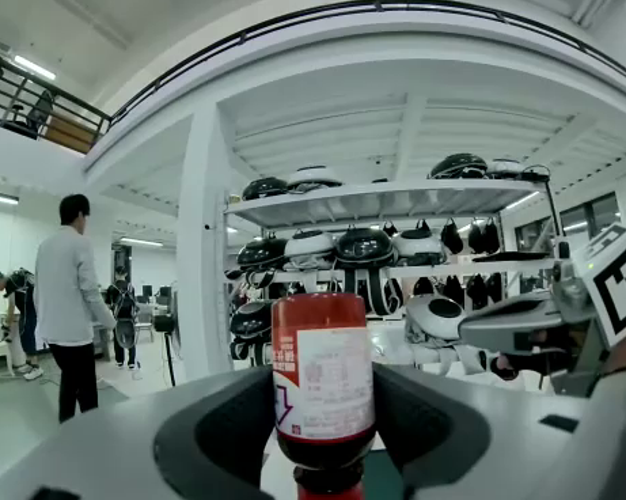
Give the depth of the small bottle at (x=322, y=382) relative to the camera.
Options: 4.8 inches | 3.0 inches
Answer: 3.0 inches
Is it the case that pixel (x=455, y=326) lies farther from the camera than pixel (x=207, y=306)?
Options: No | Yes
Answer: No
From this vantage point, how far off is pixel (x=190, y=338)?
Options: 26.8 inches | 17.3 inches | 11.1 inches | 41.6 inches
Answer: 41.6 inches
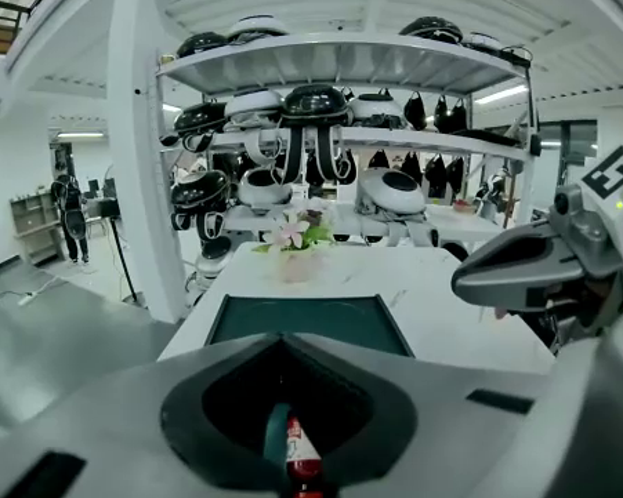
Give the depth of pixel (x=355, y=60) relative to the camera.
Options: 32.8 inches | 54.0 inches
Answer: 32.8 inches
Is it the case that pixel (x=221, y=291) lies farther from the camera than pixel (x=460, y=262)?
Options: Yes | No
Answer: No
From this vantage point, how far off is pixel (x=209, y=317)?
Options: 14.4 inches | 6.9 inches
Answer: 14.4 inches
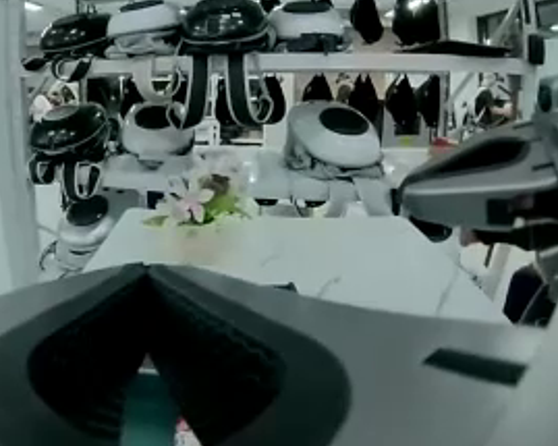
Give the depth of pixel (x=54, y=243) relative to the camera.
Options: 47.2 inches | 23.1 inches | 11.3 inches
Answer: 47.2 inches
Is it the case that pixel (x=140, y=225) lies farther from the camera than pixel (x=266, y=38)?
Options: No | Yes
Answer: No
From this vantage point, how far off is pixel (x=305, y=223)?
Options: 18.0 inches | 32.3 inches
Answer: 32.3 inches
